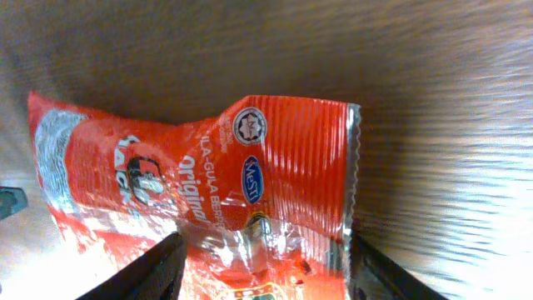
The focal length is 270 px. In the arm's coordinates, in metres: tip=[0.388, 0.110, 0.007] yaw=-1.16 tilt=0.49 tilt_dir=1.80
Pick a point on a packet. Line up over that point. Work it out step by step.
Packet: at (237, 178)
Where the gripper would land: (263, 248)
Gap right in the image ≈ -0.002 m
Gap up in the image ≈ 0.031 m
Image right, in the arm's axes = (cos(yaw), sin(yaw)) = (cos(-1.16), sin(-1.16)) = (0.399, -0.917)
Image up, in the arm's axes = (-sin(yaw), cos(yaw)) = (0.917, 0.399)
Move = gap right × image right + gap up × image up = -0.002 × (0.399, -0.917) + 0.031 × (0.917, 0.399) = (0.028, 0.014) m
Goal = tip + move = (0.388, 0.110) + (0.028, 0.014) = (0.416, 0.124) m
Distance to move = √(0.028² + 0.014²) = 0.031 m
Already lined up (within 0.02 m)? 0.031 ≥ 0.02, so no
